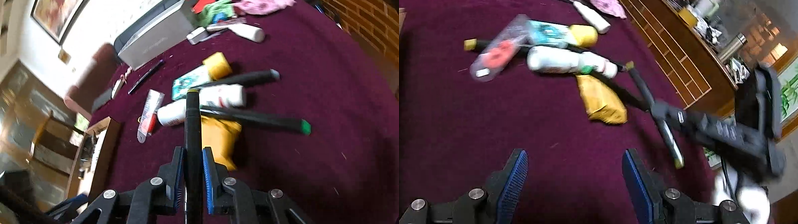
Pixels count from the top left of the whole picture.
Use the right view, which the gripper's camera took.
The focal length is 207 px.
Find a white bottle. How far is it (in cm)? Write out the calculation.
Pixel: (568, 61)
Opposite edges: (571, 73), (573, 51)
Size in pixels = √((573 − 571)² + (73 − 51)²) = 22 px
Physical size ≈ 3.1 cm
Distance from the camera = focal length × physical size ÷ size in pixels = 207 × 3.1 ÷ 22 = 29.2 cm
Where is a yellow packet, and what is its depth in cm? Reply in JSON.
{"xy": [602, 102], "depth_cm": 25.9}
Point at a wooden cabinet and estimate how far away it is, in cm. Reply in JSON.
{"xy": [665, 34], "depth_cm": 95.5}
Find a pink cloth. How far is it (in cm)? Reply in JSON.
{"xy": [602, 0], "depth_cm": 49.6}
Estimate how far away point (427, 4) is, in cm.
23.8
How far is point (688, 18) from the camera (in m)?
0.833
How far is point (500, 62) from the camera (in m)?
0.236
